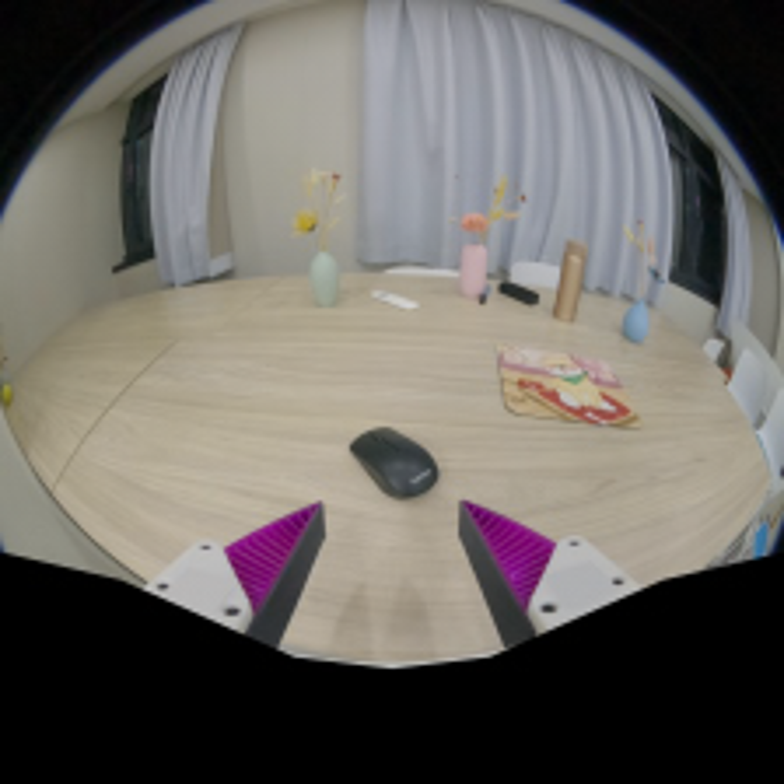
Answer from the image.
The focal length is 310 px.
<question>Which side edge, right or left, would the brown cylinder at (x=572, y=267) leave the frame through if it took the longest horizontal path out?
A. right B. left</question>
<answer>B</answer>
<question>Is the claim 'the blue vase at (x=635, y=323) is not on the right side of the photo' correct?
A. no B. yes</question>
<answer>A</answer>
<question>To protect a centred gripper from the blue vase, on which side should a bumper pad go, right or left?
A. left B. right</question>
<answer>B</answer>
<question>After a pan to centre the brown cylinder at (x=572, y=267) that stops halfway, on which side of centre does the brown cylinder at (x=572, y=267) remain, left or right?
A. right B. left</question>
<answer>A</answer>
